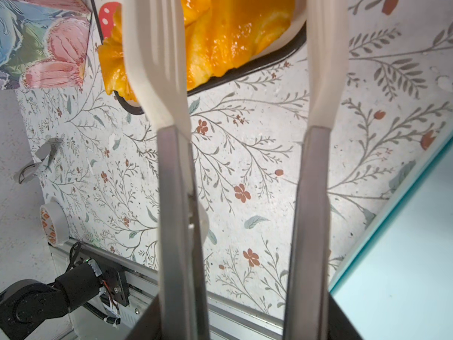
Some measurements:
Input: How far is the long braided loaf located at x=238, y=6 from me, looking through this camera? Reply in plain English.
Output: Relative to the camera, the long braided loaf located at x=238, y=6 sits at a depth of 15.0 cm.
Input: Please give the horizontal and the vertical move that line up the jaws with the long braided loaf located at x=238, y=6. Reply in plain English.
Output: For the TCP to aim directly at the long braided loaf located at x=238, y=6, the required in-plane correction is 0.2 cm to the left and 9.0 cm up.
